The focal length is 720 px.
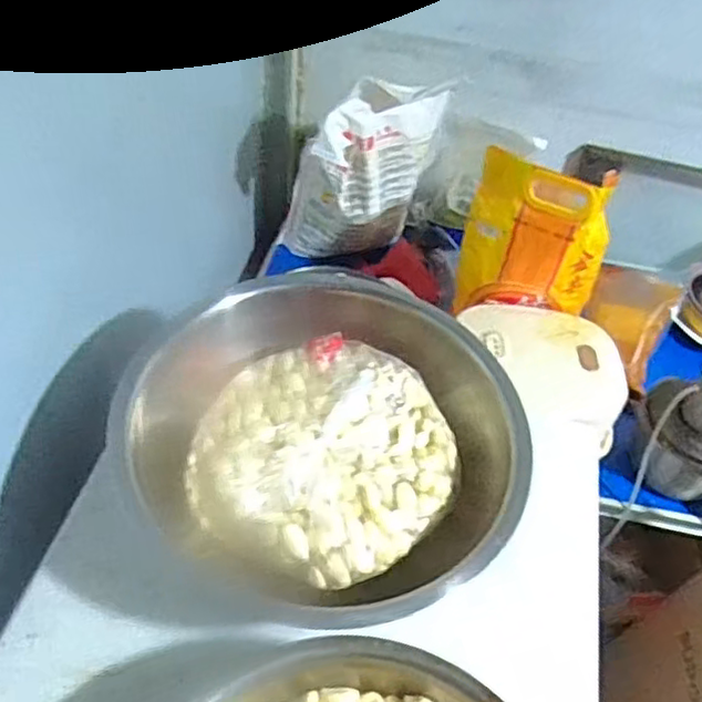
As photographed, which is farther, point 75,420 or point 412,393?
point 75,420

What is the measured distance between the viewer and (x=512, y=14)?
1270 millimetres

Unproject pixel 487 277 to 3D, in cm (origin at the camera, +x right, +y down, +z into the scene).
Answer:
(20.9, -11.3, 110.4)

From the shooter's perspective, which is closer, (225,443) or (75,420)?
(225,443)

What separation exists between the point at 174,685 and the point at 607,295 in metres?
1.010

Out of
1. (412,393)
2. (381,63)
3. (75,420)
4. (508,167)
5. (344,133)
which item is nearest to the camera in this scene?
(412,393)

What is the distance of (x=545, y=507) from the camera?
0.804 metres

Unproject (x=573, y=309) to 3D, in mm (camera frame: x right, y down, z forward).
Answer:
(346, -65, 1124)

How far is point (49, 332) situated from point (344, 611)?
430 mm

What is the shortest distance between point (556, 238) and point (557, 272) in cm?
6.2

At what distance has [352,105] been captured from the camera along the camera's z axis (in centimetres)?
116.2

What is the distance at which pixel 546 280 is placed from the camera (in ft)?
3.536

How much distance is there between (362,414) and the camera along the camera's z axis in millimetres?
698

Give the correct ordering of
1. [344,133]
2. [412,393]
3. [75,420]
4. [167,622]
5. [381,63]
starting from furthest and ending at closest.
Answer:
[381,63] > [344,133] > [75,420] > [412,393] > [167,622]

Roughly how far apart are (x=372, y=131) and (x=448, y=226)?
0.307m

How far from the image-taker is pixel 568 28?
1.259 metres

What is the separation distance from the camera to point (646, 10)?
1.202 meters

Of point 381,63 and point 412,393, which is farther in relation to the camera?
point 381,63

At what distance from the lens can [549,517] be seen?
2.602 ft

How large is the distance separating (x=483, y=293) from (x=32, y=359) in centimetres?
65.5

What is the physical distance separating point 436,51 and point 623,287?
0.548 meters

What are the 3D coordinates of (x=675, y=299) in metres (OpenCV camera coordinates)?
(0.570, -0.090, 1.264)

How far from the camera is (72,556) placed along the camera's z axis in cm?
66.8
